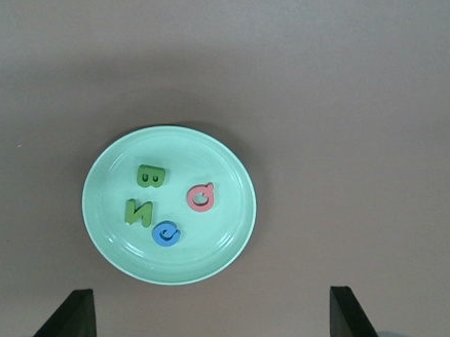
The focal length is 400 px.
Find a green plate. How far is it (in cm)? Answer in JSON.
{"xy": [189, 242], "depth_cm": 49.1}
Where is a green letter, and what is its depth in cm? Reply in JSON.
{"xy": [135, 214], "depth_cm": 47.1}
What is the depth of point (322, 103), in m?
0.454
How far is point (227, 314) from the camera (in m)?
0.526
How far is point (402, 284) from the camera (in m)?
0.523
